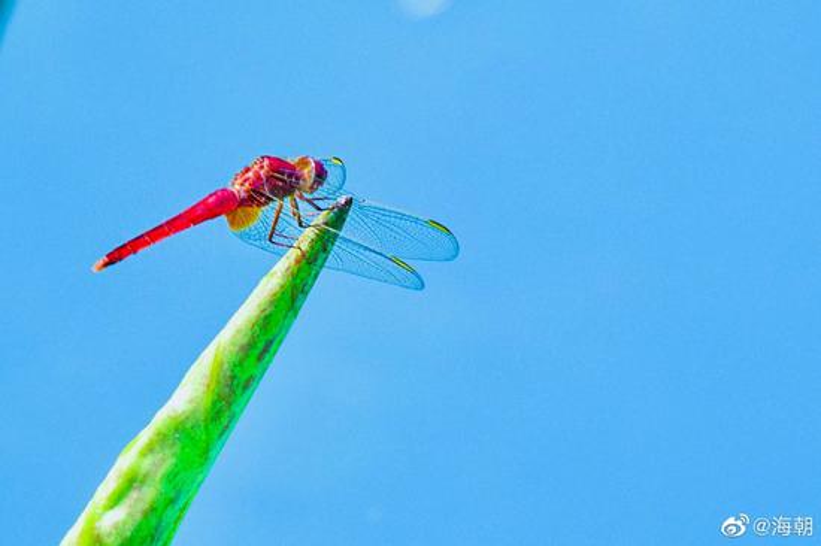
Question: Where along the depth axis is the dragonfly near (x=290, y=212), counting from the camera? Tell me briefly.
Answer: About 19.0cm from the camera.

